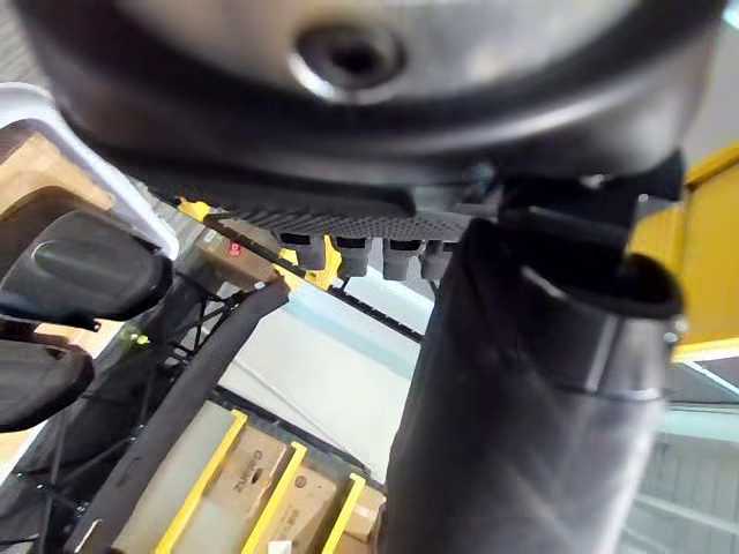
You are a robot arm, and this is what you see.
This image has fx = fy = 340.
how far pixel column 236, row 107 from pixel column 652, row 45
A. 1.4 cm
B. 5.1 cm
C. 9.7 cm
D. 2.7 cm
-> B.
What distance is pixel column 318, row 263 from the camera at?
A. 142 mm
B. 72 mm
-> A.
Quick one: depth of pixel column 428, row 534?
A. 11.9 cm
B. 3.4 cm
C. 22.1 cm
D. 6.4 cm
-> D.
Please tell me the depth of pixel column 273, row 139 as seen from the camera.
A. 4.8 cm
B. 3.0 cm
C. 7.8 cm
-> A.
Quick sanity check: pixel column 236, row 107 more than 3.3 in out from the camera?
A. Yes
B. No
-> B.
